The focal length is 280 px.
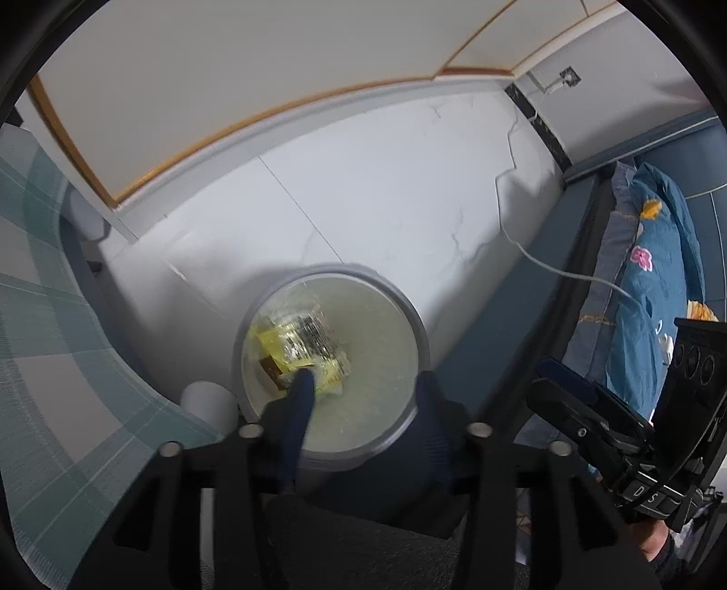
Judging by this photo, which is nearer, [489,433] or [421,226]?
[489,433]

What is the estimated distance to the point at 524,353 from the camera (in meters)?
0.375

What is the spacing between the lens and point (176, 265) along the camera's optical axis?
15.91 inches

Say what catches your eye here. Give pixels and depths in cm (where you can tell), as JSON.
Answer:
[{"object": "round grey trash bin", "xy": [420, 336], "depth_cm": 29.8}, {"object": "white tiled floor", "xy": [386, 182], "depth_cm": 58.1}, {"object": "white cable", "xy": [545, 265]}, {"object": "small white cylinder", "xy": [209, 402], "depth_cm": 27.8}, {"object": "white panelled wall", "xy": [227, 68]}, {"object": "yellow wrapper", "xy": [302, 347], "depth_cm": 41.8}]

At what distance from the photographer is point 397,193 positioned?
1.930 ft

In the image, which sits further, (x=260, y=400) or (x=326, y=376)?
(x=326, y=376)

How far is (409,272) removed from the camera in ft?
1.895

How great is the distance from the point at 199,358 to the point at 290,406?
40.6 centimetres

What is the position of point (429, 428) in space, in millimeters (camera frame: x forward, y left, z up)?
(94, -24, -43)

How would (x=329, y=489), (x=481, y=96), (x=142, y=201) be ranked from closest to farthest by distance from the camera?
1. (x=142, y=201)
2. (x=329, y=489)
3. (x=481, y=96)

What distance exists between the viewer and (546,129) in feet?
2.981

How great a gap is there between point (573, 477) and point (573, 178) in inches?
51.99

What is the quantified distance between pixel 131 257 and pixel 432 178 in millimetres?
690

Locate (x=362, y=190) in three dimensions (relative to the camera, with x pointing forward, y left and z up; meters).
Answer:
(0.554, 0.001, 0.251)

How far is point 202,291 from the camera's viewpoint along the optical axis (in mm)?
422

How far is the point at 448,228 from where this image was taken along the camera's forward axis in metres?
0.633

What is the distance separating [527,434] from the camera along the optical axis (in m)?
0.261

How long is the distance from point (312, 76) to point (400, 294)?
1.255 feet
